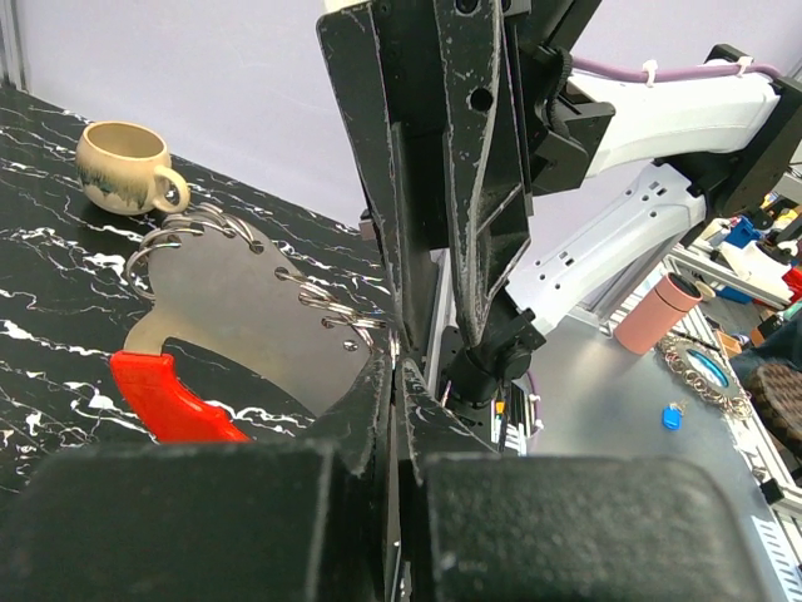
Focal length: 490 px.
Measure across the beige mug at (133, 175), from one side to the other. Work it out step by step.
Actual span ≈ 11.3 cm
Edges: (133, 124), (133, 213)
Span in the image = 213 - 124 = 89 px
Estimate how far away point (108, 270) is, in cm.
53.5
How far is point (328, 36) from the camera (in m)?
0.17
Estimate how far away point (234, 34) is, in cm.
67.3
